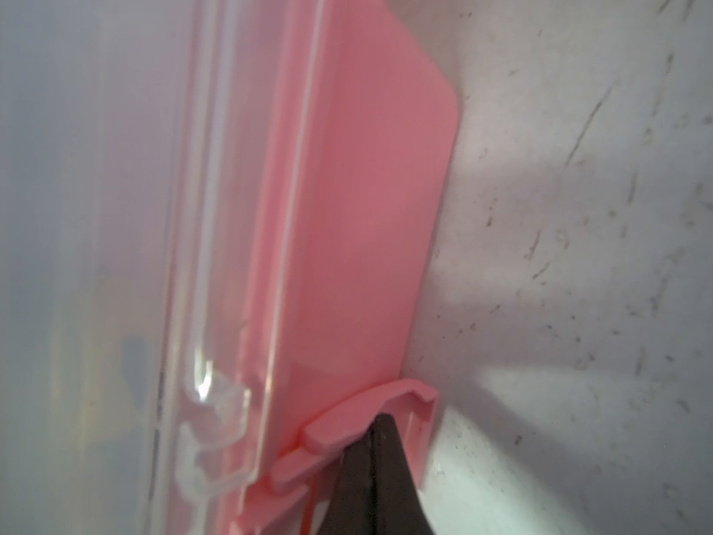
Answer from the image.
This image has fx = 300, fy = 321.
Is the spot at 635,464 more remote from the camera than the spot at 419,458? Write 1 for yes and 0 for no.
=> 0
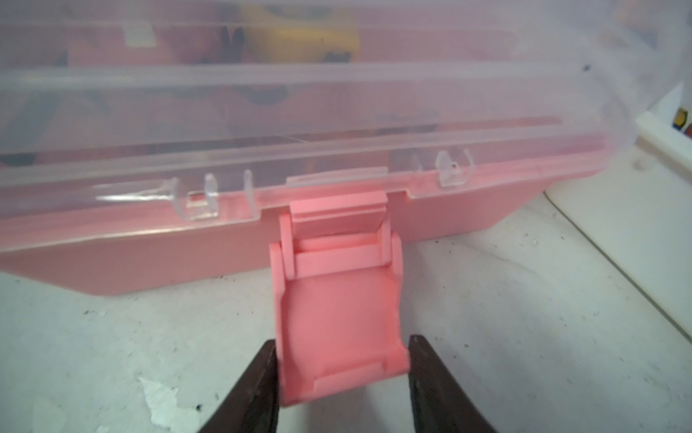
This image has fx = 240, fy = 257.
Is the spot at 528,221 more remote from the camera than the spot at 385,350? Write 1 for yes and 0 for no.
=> 1
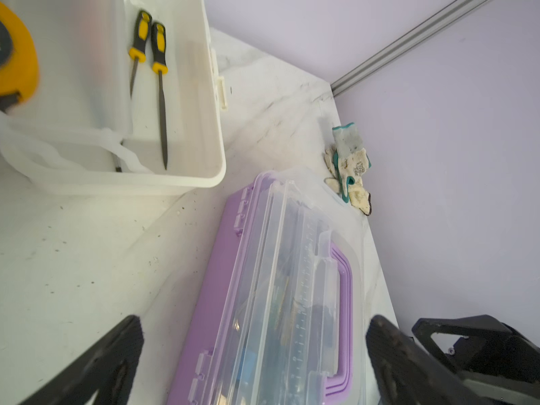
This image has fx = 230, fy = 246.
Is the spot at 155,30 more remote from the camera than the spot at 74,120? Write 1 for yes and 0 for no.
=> 1
